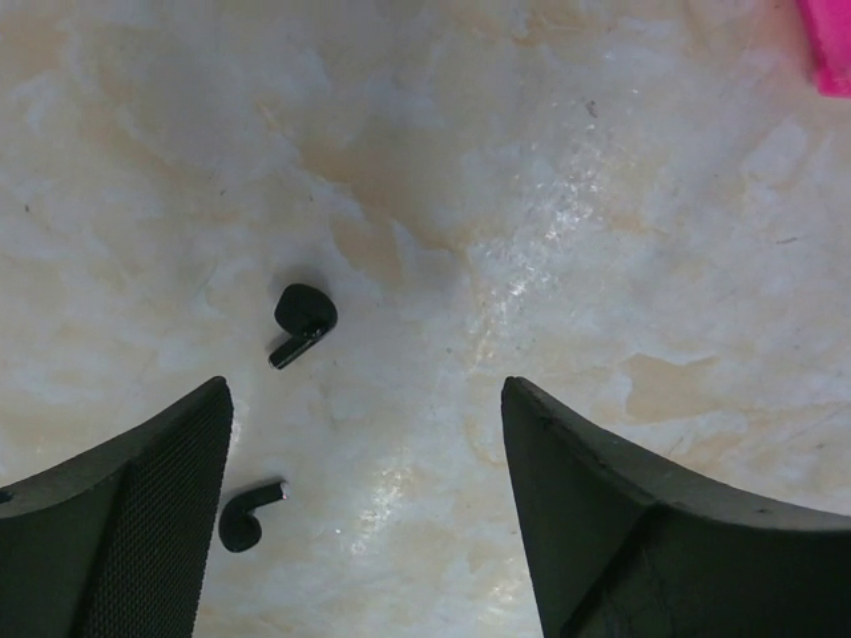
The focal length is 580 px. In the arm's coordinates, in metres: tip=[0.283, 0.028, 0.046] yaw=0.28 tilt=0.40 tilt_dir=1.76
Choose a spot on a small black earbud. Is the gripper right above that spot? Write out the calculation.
Small black earbud: at (305, 309)
Spot straight below the gripper: (363, 333)
Error right in the image ~ -0.016 m
Error up in the image ~ 0.012 m
Image right, in the arm's axes = (cos(yaw), sin(yaw)) = (cos(0.28), sin(0.28)) = (0.961, 0.276)
Image up, in the arm's axes = (-sin(yaw), cos(yaw)) = (-0.276, 0.961)
Move = error right * image right + error up * image up = -0.016 * (0.961, 0.276) + 0.012 * (-0.276, 0.961) = (-0.019, 0.007) m
Goal = tip + move = (0.283, 0.028) + (-0.019, 0.007) = (0.264, 0.035) m
Distance to move = sqrt((-0.019)**2 + 0.007**2) = 0.02025 m
Lined up (within 0.02 m)? 0.02025 >= 0.02, so no
